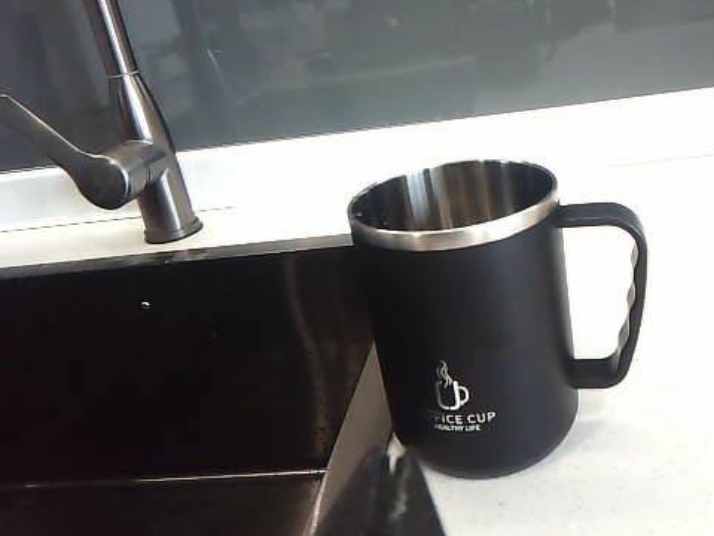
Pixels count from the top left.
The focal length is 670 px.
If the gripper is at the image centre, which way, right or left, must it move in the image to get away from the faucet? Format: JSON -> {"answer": "right"}
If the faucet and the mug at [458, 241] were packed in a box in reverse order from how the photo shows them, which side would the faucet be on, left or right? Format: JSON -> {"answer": "right"}
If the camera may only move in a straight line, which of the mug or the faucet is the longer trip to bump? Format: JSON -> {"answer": "the faucet"}
